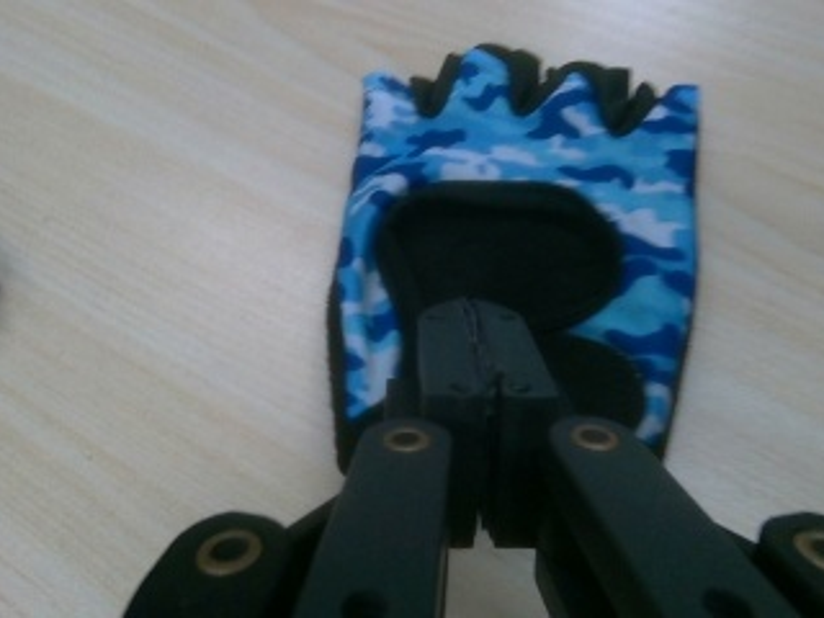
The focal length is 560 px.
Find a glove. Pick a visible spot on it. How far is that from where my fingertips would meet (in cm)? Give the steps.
Where the fingertips would meet: pixel (457, 341), depth ≈ 11.2 cm
Glove: pixel (521, 202), depth ≈ 14.5 cm
Forward = object depth - fingertip depth = 14.5 - 11.2 = 3.3 cm
Right of the fingertips ≈ 1.9 cm
Down from the fingertips ≈ -3.4 cm
Distance = sqrt(forward^2 + right^2 + down^2) = sqrt(3.3^2 + 1.9^2 + (-3.4)^2) = 5.1 cm
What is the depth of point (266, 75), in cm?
17.2
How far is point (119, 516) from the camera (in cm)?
12.6
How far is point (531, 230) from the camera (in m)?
0.144
